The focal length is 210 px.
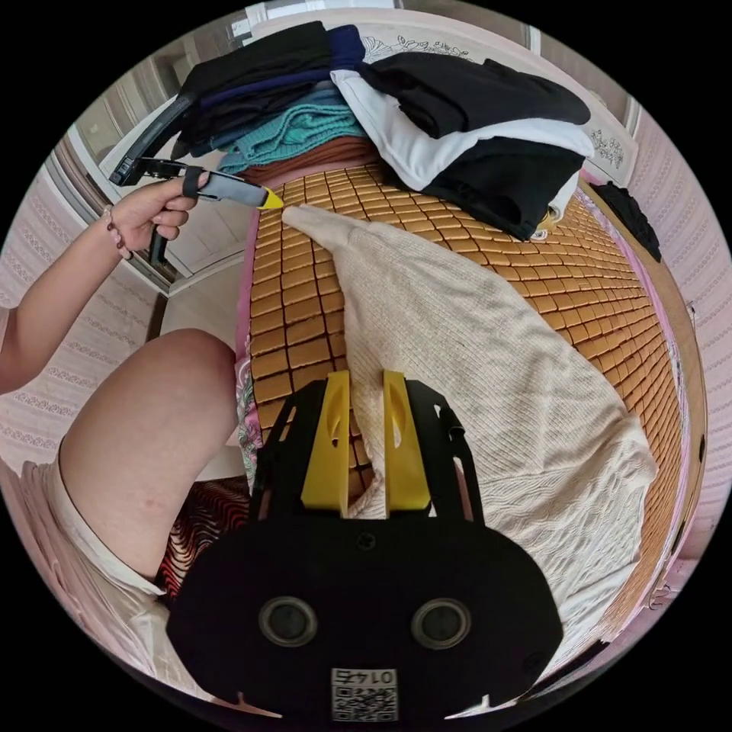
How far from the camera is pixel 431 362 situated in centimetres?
16.6

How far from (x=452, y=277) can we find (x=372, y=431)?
162 mm

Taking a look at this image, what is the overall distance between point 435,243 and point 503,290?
9.1 centimetres

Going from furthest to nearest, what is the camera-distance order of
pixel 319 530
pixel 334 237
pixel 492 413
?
1. pixel 334 237
2. pixel 492 413
3. pixel 319 530

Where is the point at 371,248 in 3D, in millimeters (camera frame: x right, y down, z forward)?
(3, -125, 194)

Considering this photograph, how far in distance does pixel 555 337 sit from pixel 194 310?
1.522 m

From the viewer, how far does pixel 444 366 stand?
0.541ft

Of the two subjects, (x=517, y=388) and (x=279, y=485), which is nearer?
(x=279, y=485)

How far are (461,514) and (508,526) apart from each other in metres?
0.143

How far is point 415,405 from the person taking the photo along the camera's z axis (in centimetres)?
9.4

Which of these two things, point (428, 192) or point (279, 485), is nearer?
point (279, 485)

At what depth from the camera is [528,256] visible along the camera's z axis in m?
0.207

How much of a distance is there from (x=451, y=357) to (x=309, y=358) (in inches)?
4.63

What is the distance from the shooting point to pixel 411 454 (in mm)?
73

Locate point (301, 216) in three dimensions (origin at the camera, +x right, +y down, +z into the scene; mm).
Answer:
(-87, -204, 227)

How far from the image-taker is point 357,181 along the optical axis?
25.8 centimetres

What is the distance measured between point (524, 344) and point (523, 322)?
2.2 cm

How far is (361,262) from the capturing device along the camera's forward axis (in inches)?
7.55

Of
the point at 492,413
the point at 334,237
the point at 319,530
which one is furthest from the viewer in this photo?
the point at 334,237

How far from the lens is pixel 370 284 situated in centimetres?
18.3

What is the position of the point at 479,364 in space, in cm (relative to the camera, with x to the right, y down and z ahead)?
(9.1, -0.8, 16.2)

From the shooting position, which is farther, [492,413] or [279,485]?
[492,413]

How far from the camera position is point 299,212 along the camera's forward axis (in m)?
0.229
